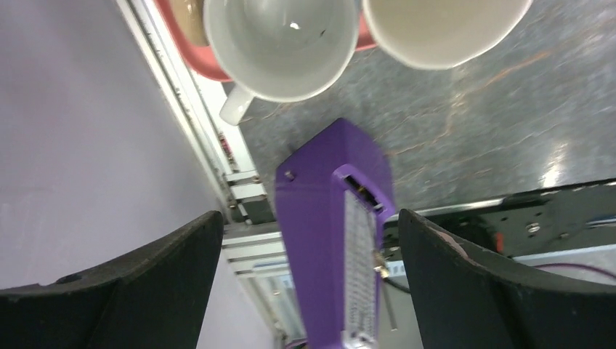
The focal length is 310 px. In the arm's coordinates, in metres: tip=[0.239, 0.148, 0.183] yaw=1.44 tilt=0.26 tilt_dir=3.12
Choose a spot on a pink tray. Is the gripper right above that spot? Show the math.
Pink tray: at (197, 54)
Spot straight below the gripper: (315, 84)
Error right in the image ≈ -0.100 m
Error up in the image ≈ 0.030 m
Image right, in the arm's axes = (cos(yaw), sin(yaw)) = (cos(1.44), sin(1.44)) = (0.130, 0.991)
Image up, in the arm's axes = (-sin(yaw), cos(yaw)) = (-0.991, 0.130)
Move = error right · image right + error up · image up = -0.100 · (0.130, 0.991) + 0.030 · (-0.991, 0.130) = (-0.043, -0.095) m
Target = tip + move = (0.239, 0.148) + (-0.043, -0.095) = (0.196, 0.053) m
Distance to move = √((-0.043)² + (-0.095)²) = 0.104 m
Lined up (within 0.02 m)? 0.104 ≥ 0.02, so no
